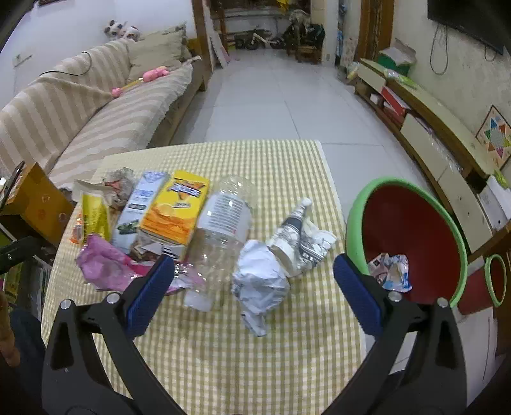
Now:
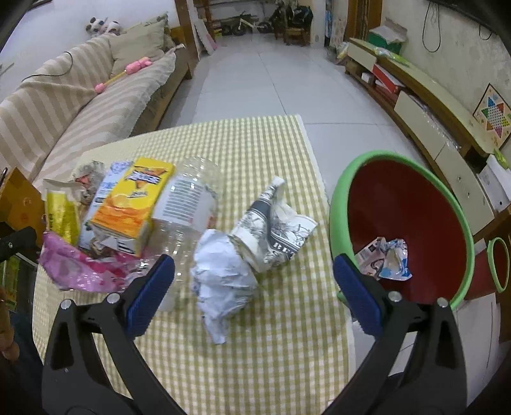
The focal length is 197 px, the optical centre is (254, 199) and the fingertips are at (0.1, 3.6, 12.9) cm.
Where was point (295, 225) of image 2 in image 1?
[319, 238]
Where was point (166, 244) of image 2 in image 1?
[209, 251]
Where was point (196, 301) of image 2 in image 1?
[232, 302]
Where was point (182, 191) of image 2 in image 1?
[225, 205]
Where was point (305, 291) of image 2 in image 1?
[325, 294]
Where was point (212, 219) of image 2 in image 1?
[249, 231]
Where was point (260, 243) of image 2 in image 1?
[295, 253]
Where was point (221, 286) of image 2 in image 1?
[263, 287]
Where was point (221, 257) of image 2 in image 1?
[263, 263]
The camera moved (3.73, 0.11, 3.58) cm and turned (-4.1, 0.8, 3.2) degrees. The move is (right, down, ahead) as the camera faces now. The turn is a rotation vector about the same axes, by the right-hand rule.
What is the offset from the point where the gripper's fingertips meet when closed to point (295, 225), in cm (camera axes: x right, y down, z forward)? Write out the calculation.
In image 1: (319, 238)
Lens distortion: too large to triangulate
Depth: about 19.9 cm
Right of the camera = (x - centre x) * depth / focal length = (295 - 254) * 19.9 / 197 = 4.1 cm
Down from the camera = (y - centre y) * depth / focal length = (225 - 199) * 19.9 / 197 = 2.6 cm
From the fingertips = (right, down, depth) - fingertips = (4.1, 2.6, 19.9) - (0.1, 3.6, 12.9) = (4.0, -1.0, 7.0) cm
Would the fingertips close on that exact spot? no
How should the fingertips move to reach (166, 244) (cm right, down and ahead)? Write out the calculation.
In image 1: (209, 251)
Lens distortion: too large to triangulate
Depth: about 17.8 cm
Right of the camera: about -8.8 cm
Down from the camera: about 4.4 cm
From the fingertips = (right, down, depth) - fingertips = (-8.8, 4.4, 17.8) - (0.1, 3.6, 12.9) = (-8.9, 0.8, 4.9) cm
Would the fingertips close on that exact spot? no
